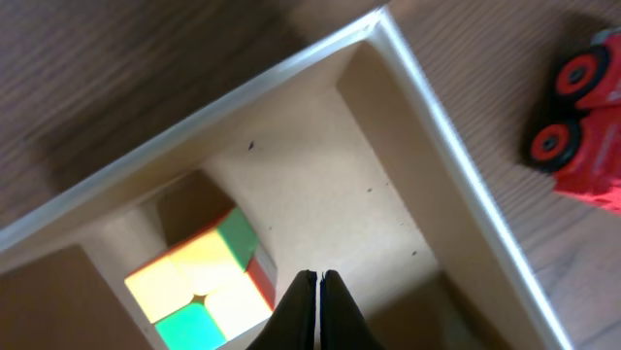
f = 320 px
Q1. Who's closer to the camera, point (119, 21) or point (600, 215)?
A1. point (119, 21)

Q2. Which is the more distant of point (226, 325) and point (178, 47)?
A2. point (178, 47)

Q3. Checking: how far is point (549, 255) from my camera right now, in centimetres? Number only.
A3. 20.7

